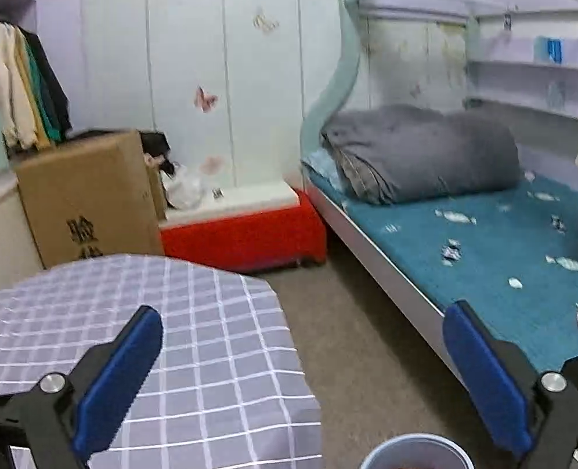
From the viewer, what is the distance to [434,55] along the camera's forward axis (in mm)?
1847

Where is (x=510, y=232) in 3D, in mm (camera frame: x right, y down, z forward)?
(789, 6, 1096)

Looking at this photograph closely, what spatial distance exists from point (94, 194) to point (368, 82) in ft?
5.01

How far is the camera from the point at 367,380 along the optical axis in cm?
114.4

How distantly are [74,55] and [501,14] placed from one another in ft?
7.74

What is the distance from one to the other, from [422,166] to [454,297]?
0.70 m

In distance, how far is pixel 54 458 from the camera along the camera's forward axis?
5.2 cm

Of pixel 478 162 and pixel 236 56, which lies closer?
pixel 478 162

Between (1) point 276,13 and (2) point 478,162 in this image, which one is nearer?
(2) point 478,162

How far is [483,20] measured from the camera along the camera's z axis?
1.69 m

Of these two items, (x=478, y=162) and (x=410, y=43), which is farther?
(x=410, y=43)

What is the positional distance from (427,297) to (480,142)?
0.89 metres

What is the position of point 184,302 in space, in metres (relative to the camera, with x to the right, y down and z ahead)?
(-0.141, 0.093, 0.463)

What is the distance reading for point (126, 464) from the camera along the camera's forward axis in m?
0.24

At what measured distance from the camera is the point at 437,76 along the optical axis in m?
1.91

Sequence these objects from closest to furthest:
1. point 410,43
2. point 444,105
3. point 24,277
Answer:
point 24,277 < point 410,43 < point 444,105

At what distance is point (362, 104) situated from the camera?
188.3 cm

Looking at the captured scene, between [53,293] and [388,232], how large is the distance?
1.02m

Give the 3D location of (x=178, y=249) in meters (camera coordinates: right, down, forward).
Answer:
(-0.512, 0.074, 1.601)

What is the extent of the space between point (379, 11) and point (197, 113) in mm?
1144

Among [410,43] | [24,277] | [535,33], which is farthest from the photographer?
[410,43]

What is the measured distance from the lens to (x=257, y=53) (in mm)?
1655

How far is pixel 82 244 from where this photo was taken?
1.14m
